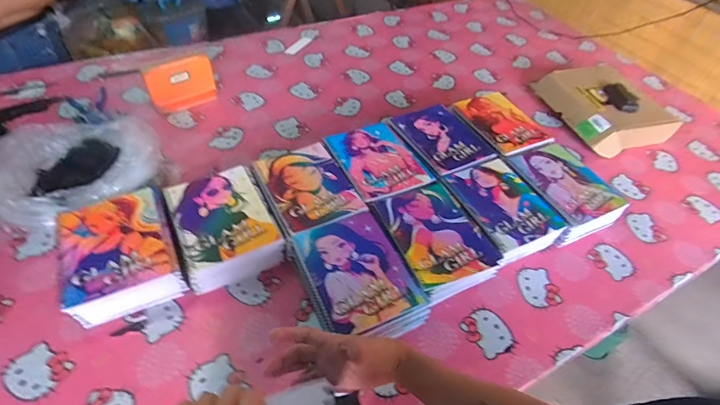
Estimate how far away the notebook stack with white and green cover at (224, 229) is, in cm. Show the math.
Edges: (210, 176), (242, 279)
Actual size ≈ 19.4 cm
Size in pixels = √((242 - 210)² + (279 - 176)²) = 108 px
Focal length ≈ 400 px
Depth = focal length × actual size / size in pixels = 400 × 19.4 / 108 = 71.9 cm
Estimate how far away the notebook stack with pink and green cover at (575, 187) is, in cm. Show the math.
Edges: (545, 144), (598, 230)
Actual size ≈ 21.7 cm
Size in pixels = √((598 - 545)² + (230 - 144)²) = 101 px
Depth = focal length × actual size / size in pixels = 400 × 21.7 / 101 = 85.9 cm
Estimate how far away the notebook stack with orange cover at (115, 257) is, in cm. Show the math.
Edges: (60, 278), (175, 242)
Actual size ≈ 20.0 cm
Size in pixels = √((175 - 60)² + (278 - 242)²) = 121 px
Depth = focal length × actual size / size in pixels = 400 × 20.0 / 121 = 66.1 cm
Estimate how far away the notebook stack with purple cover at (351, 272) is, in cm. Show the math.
Edges: (335, 221), (380, 325)
Actual size ≈ 18.9 cm
Size in pixels = √((380 - 335)² + (325 - 221)²) = 113 px
Depth = focal length × actual size / size in pixels = 400 × 18.9 / 113 = 66.9 cm
